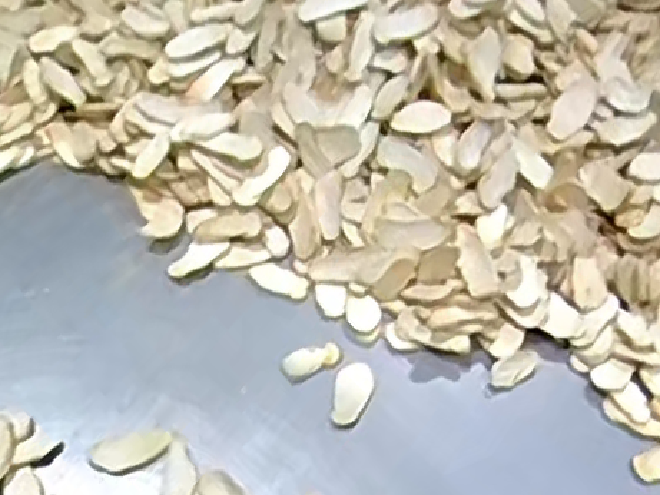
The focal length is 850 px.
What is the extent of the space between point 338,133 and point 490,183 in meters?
0.097

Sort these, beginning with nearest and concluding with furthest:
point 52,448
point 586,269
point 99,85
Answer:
point 52,448 < point 586,269 < point 99,85

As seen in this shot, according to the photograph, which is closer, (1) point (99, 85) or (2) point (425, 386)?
(2) point (425, 386)

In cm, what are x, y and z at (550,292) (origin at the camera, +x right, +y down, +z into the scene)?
(12.6, 2.6, 48.4)

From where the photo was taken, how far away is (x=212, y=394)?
462mm

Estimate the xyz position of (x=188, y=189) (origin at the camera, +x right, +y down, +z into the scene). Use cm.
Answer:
(-8.8, -3.6, 53.1)

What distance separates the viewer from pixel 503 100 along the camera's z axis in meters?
0.540

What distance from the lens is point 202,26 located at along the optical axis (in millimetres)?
562

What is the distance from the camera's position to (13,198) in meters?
0.528

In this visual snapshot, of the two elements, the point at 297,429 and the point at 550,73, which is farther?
the point at 550,73

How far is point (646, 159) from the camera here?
51.5 centimetres

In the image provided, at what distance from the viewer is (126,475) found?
0.429 meters

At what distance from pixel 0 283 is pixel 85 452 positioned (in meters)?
0.121

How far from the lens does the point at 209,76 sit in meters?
0.551

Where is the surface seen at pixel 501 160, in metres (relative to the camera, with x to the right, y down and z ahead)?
(0.101, -0.051, 0.499)

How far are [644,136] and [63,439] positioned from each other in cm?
38.1

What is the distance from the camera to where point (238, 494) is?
0.421 meters

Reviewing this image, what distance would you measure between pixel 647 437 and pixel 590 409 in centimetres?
3.2

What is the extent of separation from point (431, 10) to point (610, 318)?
0.226 meters

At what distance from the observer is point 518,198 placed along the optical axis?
505 mm

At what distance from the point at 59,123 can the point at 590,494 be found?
394 millimetres

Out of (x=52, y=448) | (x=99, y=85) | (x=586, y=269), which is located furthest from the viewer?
(x=99, y=85)

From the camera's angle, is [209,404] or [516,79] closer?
[209,404]
